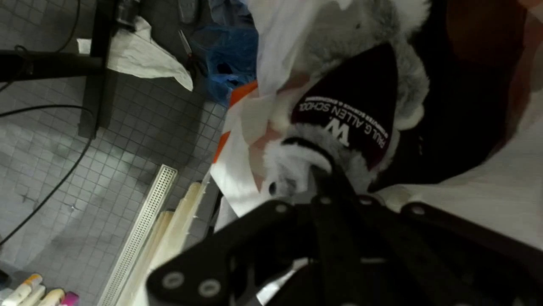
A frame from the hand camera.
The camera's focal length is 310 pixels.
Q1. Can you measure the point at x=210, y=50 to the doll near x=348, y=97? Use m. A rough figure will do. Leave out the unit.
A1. 0.9

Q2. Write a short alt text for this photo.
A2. A robot gripper reaches toward a fuzzy grey plush toy in a plastic bag, above a floor with a grid pattern.

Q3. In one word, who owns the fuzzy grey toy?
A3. Unknown.

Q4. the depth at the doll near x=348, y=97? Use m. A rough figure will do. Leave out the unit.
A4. 0.2

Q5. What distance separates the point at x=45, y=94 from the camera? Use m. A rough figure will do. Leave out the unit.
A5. 1.2

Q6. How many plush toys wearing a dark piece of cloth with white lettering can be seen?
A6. One.

